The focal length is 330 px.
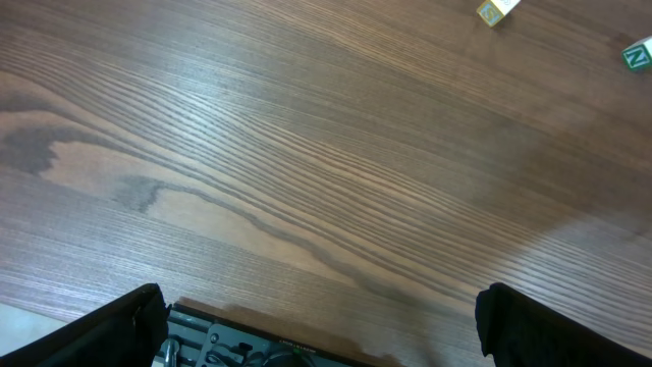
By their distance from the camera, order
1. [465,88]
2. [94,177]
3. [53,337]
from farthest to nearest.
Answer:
1. [465,88]
2. [94,177]
3. [53,337]

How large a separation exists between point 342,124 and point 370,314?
235mm

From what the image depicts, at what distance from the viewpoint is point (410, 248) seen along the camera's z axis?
0.41m

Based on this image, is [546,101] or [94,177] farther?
[546,101]

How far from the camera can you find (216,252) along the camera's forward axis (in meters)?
0.39

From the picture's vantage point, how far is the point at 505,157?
42.4 centimetres

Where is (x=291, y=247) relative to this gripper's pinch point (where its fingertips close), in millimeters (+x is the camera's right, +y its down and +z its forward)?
(-42, 42, 304)

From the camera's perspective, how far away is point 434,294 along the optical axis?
41.3cm

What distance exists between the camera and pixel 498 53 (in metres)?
0.43

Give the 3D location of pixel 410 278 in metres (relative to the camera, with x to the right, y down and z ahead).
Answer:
(0.103, 0.117, 0.410)

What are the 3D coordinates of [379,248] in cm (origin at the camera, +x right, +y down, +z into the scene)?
(6.5, 7.8, 40.8)

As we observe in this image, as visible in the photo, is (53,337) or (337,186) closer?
(53,337)

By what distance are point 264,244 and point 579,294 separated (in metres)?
0.41

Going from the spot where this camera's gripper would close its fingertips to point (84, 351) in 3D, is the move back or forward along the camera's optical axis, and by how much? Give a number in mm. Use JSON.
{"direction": "back", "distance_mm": 30}

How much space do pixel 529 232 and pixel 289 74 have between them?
1.197 feet

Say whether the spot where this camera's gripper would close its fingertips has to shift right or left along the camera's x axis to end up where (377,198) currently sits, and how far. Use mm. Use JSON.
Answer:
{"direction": "right", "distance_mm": 63}

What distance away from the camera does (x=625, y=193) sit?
1.432ft

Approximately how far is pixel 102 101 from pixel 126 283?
216mm

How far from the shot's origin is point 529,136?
1.400 ft

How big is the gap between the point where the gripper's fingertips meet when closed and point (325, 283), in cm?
31.9

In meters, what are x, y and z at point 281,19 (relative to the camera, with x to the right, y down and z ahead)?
(-0.056, -0.202, 0.403)

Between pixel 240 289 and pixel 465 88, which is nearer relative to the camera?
pixel 240 289

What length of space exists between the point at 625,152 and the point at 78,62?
69.9 centimetres

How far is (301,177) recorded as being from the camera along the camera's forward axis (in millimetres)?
402

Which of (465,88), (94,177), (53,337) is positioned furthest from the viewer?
(465,88)

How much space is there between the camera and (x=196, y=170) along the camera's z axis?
392 mm

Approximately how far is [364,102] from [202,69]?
199mm
